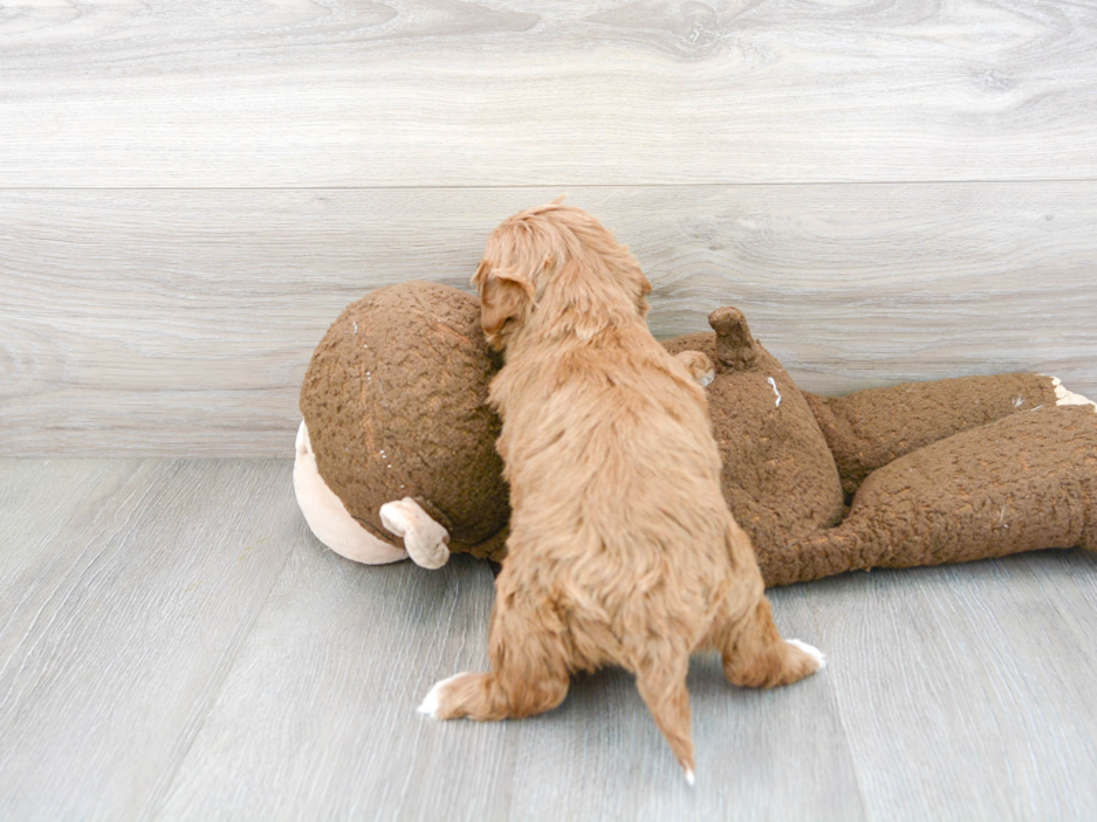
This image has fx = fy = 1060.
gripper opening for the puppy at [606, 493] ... 0.11 m
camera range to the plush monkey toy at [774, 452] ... 0.67 m
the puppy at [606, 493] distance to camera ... 0.52 m
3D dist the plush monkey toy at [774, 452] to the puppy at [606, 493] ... 0.18 m
